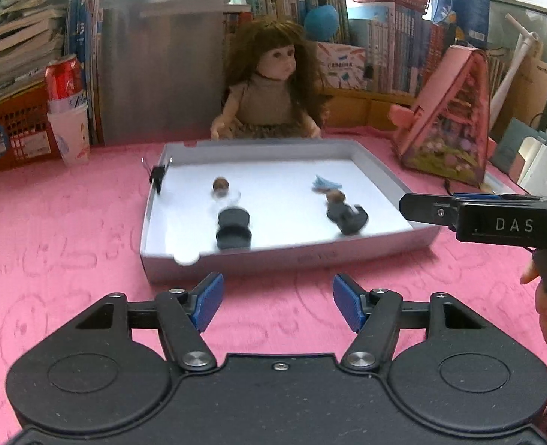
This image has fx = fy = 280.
1. From the camera's point of view, is the spot at (426, 251) more than 50 centimetres away?
A: Yes
B: No
B
2. is the spot at (407, 280) further away than 60 centimetres from cam
A: No
B: Yes
A
3. distance camera the spot at (416, 275)
A: 15.9 centimetres
B: 25.7 centimetres
B
